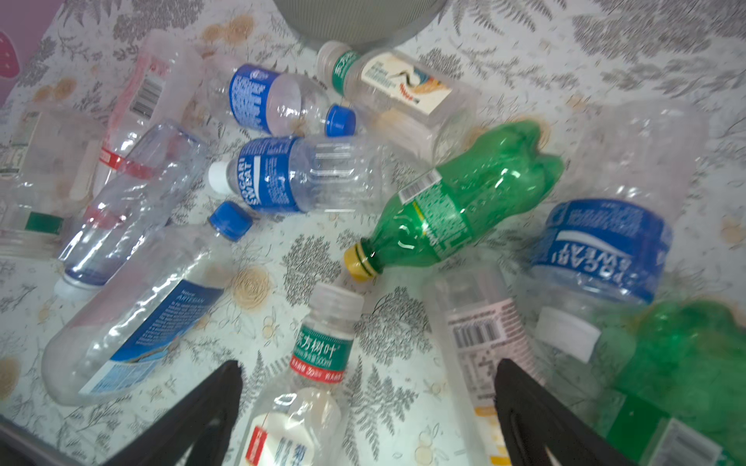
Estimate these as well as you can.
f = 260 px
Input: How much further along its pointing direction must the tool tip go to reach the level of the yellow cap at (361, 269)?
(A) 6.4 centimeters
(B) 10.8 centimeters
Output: B
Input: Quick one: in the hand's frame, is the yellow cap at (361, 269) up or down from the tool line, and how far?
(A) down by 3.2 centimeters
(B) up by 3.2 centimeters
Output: A
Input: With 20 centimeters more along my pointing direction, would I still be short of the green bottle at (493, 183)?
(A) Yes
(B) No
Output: B
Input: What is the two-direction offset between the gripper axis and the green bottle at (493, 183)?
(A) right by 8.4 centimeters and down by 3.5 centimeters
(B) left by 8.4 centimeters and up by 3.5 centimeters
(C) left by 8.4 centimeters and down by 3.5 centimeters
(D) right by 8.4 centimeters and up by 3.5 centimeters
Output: D
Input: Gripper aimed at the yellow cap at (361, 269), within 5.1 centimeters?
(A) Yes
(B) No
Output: A
